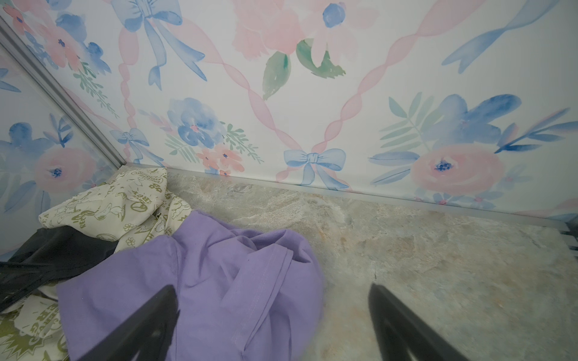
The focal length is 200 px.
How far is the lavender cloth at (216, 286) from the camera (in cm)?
31.2
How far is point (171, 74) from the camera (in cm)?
43.0
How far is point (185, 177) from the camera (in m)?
0.614
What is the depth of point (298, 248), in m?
0.365
